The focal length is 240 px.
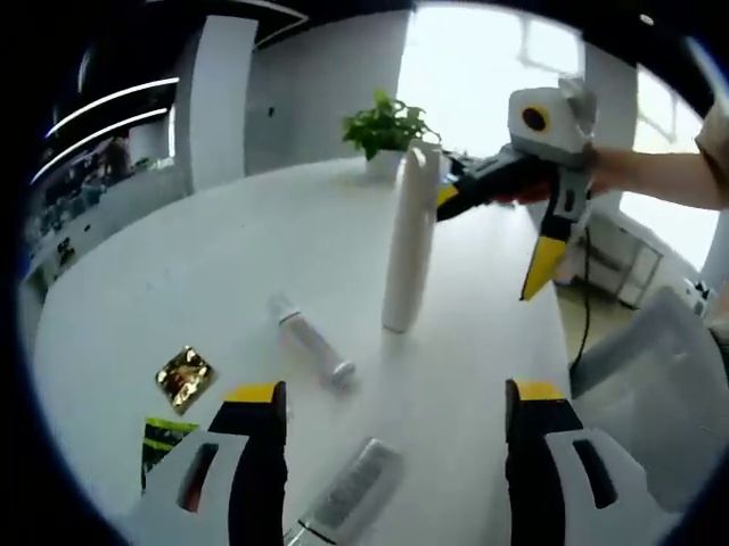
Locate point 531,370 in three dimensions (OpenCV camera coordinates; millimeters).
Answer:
(157, 98, 218)

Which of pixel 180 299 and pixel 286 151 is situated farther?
pixel 286 151

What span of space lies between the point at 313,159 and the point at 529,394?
292.6 cm

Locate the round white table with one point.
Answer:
(171, 273)

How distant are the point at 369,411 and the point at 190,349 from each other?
0.198 meters

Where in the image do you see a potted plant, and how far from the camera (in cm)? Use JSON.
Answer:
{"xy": [387, 125], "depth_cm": 76.9}

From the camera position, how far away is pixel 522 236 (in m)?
0.556

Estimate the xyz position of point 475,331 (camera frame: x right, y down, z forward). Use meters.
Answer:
(0.103, 0.060, 0.265)

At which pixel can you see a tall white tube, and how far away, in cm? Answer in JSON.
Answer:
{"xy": [409, 239], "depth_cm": 19.9}

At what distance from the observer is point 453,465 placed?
13.9 cm

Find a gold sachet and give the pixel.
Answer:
(186, 375)

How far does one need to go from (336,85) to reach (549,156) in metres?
2.704

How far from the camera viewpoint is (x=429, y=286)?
1.088 feet

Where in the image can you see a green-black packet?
[166,438]

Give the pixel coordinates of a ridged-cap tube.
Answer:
[358,489]

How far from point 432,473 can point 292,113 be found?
10.300 feet

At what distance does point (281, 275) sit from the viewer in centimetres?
31.4

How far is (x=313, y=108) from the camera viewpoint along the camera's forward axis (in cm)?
209.9

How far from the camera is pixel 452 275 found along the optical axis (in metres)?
0.359

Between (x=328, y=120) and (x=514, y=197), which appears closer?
(x=514, y=197)

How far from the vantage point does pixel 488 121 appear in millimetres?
1698

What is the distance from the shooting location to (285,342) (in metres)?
0.223
